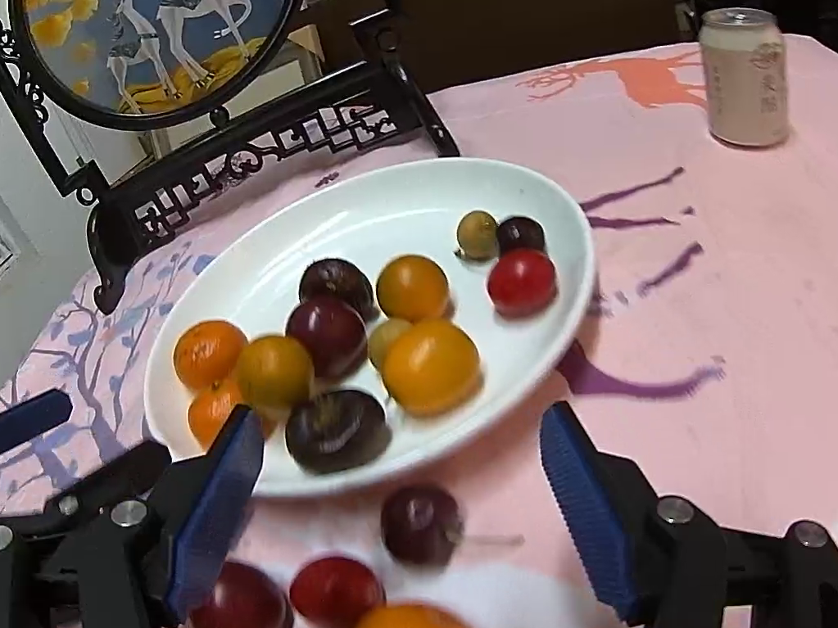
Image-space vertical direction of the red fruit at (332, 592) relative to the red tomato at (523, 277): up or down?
down
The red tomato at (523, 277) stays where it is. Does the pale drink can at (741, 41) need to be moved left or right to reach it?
left
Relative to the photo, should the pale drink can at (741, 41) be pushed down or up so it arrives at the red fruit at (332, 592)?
down
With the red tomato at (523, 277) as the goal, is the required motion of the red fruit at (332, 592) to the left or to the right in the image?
right
